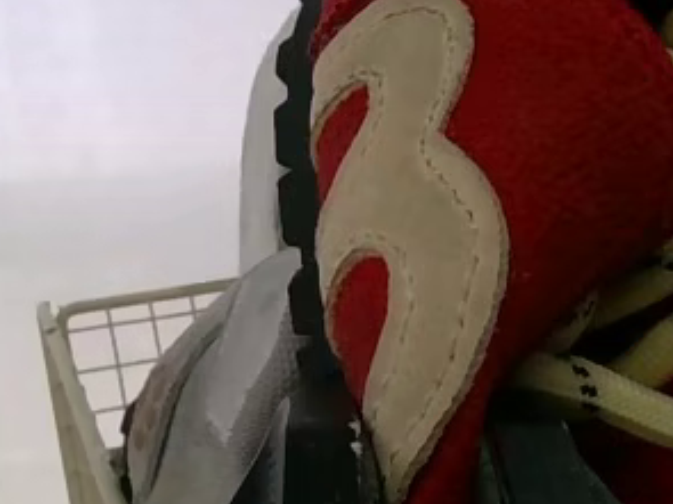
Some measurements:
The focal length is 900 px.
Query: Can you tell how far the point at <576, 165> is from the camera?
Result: about 7.4 cm
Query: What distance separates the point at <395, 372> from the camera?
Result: about 7.4 cm
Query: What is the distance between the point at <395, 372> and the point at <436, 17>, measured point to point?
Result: about 3.4 cm
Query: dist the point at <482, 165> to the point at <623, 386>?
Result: about 2.3 cm
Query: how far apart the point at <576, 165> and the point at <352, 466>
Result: about 3.0 cm
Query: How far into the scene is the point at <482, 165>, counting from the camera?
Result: about 7.6 cm
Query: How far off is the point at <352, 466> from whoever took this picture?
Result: about 6.7 cm
